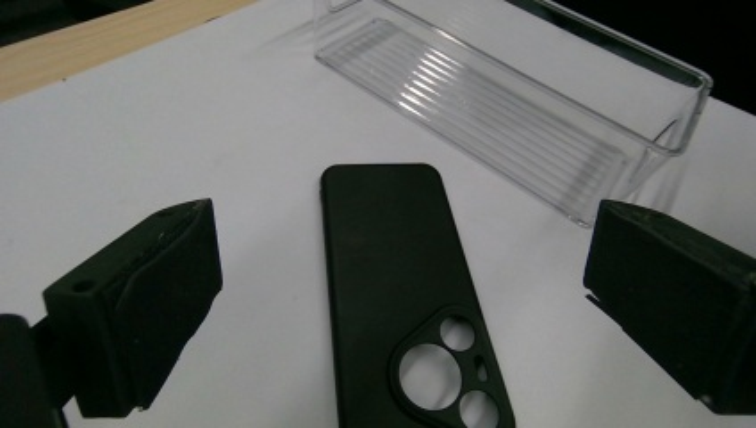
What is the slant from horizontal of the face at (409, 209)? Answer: 0 deg
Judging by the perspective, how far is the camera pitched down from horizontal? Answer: 54 deg
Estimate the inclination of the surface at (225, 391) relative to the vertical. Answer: 90 deg
